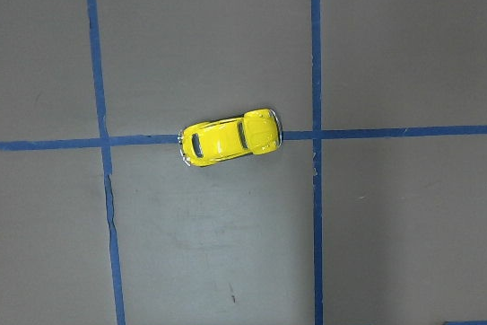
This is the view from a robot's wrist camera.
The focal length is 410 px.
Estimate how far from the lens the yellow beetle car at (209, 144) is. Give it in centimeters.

45.4cm.

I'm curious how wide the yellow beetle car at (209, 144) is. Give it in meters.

0.043m.

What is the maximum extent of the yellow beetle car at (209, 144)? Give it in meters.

0.116m.

